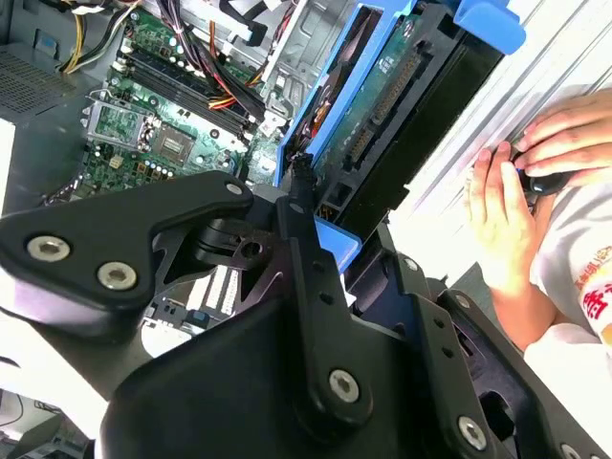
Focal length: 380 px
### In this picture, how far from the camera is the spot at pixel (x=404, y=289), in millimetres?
107 mm

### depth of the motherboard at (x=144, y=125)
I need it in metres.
0.432 m

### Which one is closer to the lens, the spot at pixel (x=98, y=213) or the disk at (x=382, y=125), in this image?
the spot at pixel (x=98, y=213)

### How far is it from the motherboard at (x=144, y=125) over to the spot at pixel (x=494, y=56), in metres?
0.413 m

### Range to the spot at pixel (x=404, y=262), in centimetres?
12.4 cm

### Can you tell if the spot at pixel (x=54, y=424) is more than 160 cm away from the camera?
yes

